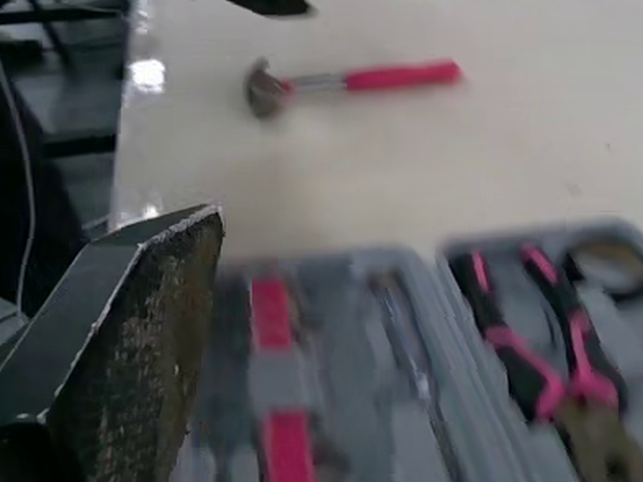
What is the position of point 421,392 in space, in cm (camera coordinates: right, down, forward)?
(4.2, 6.3, 26.7)

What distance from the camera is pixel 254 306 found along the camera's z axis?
30.3cm

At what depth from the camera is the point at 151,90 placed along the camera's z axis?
511 mm

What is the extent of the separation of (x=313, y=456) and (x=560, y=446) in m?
0.10

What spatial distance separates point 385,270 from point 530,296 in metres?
0.07

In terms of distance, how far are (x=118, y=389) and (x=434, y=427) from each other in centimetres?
20.4

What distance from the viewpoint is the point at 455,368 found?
0.27m

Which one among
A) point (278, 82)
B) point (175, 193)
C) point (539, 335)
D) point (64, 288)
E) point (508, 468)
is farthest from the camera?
point (278, 82)

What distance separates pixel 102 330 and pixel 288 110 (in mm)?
429

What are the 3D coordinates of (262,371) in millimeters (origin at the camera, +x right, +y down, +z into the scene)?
(-23, 53, 272)

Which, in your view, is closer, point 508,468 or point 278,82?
point 508,468

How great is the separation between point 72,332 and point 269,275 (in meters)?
0.25

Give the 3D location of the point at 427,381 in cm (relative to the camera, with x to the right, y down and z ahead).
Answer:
(4.5, 5.9, 27.0)

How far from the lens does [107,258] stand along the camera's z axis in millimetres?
75

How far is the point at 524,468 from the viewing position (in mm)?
236

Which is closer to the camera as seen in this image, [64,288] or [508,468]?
[64,288]

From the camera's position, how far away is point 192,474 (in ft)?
0.79

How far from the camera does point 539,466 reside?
0.24m

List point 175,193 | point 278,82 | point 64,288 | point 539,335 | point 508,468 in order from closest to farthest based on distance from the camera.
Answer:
1. point 64,288
2. point 508,468
3. point 539,335
4. point 175,193
5. point 278,82

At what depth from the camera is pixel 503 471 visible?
0.770 feet

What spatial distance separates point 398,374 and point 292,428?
54 mm

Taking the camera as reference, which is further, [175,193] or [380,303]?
[175,193]

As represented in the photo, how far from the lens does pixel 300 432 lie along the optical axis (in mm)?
250
